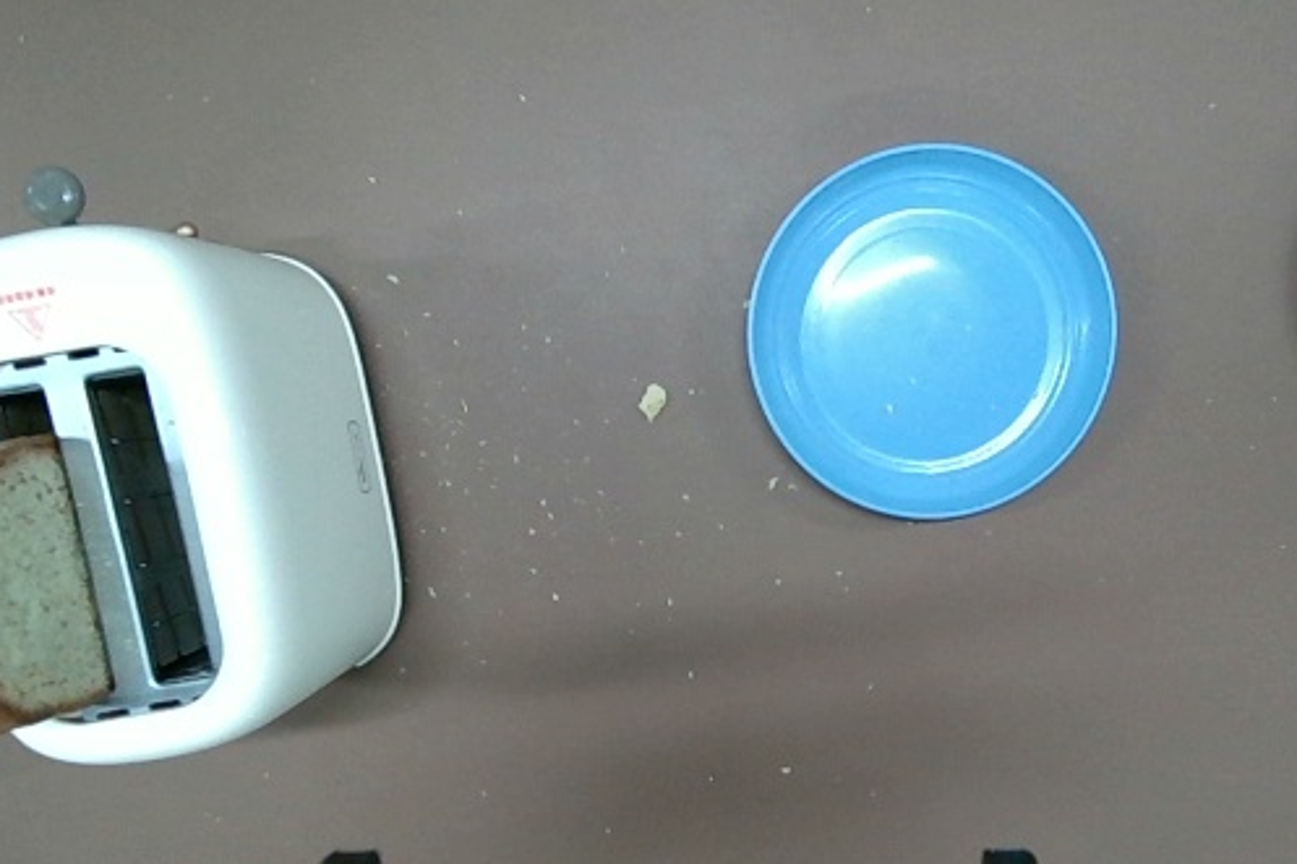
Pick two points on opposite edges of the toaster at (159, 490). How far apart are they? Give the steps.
Physical size ≈ 21.4 cm
Endpoints: (99, 226), (218, 743)
Size in the image = √((218 − 99)² + (743 − 226)²) = 531 px
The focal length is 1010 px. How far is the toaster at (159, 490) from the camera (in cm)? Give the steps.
Depth = focal length × physical size / size in the image = 1010 × 21.4 / 531 = 40.7 cm
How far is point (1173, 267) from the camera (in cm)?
56.4
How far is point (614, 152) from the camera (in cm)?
55.2
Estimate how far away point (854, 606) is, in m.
0.58
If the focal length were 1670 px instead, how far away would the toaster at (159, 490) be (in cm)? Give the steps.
Depth = focal length × physical size / size in the image = 1670 × 21.4 / 531 = 67.3 cm
